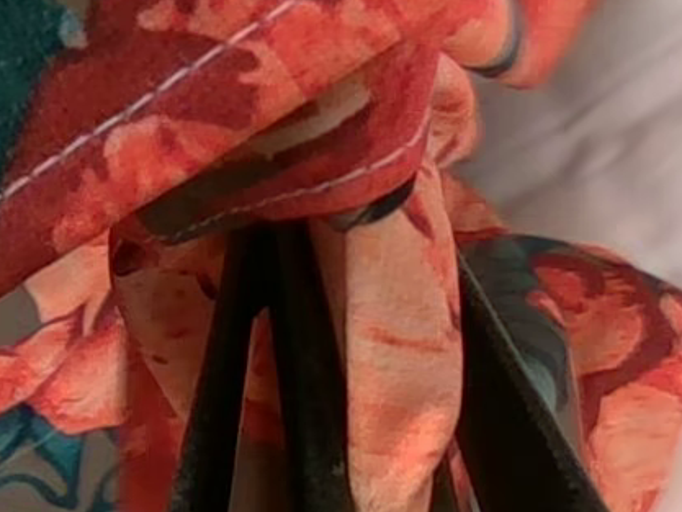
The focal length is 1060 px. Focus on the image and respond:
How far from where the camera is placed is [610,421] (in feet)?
0.962

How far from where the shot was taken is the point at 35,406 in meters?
0.392

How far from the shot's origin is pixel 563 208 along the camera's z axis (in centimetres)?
35.4

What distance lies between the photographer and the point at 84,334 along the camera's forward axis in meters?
0.403

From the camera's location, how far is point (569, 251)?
0.323m

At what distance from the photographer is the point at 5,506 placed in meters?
0.361

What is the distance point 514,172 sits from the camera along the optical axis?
0.367 metres

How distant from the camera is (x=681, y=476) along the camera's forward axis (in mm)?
297
